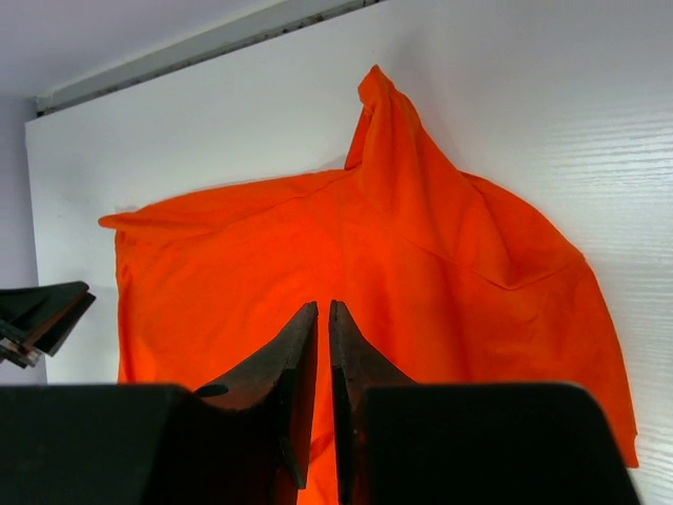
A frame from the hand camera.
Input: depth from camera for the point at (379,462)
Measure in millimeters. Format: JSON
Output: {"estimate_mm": 30}
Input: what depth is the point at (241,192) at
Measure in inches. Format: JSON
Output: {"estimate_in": 16.6}
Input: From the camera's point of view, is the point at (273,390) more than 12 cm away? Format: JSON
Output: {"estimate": false}
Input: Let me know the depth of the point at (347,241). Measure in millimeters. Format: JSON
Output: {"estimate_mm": 353}
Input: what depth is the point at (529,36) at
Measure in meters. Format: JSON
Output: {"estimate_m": 0.277}
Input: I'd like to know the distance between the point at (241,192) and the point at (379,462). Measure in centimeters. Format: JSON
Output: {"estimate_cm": 41.1}
